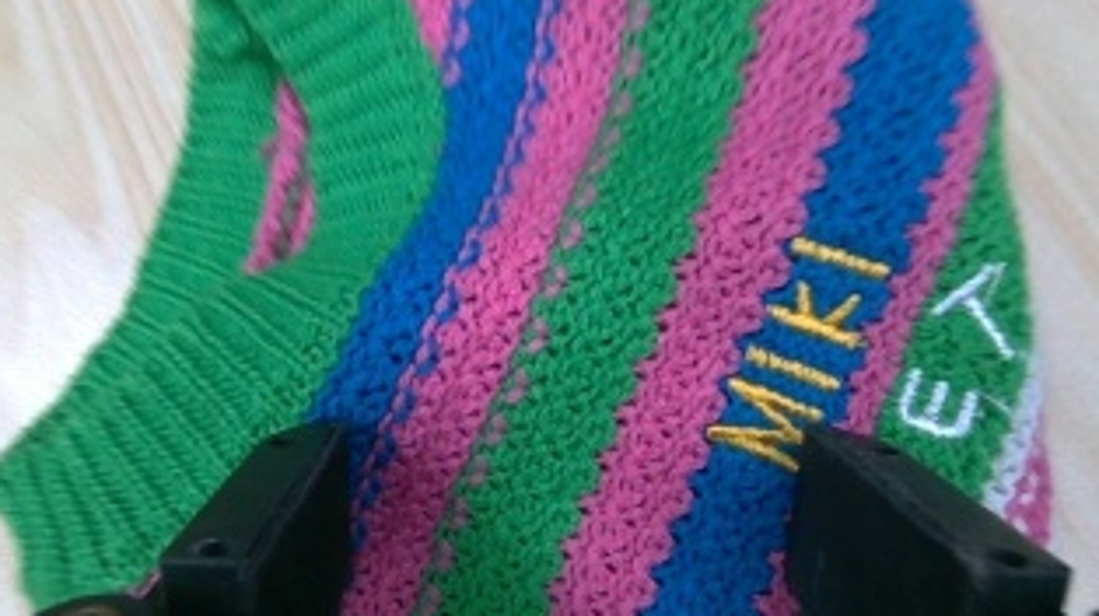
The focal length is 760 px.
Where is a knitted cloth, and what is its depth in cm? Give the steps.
Location: (586, 236)
Opposite edges: (47, 414), (1037, 414)
Size in the image = 1037 - 47 = 990 px
True size: about 12.9 cm
Depth = focal length * true size / size in the image = 760 * 12.9 / 990 = 9.9 cm
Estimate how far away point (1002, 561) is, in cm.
6.2
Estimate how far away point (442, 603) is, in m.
0.09
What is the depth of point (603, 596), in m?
0.09
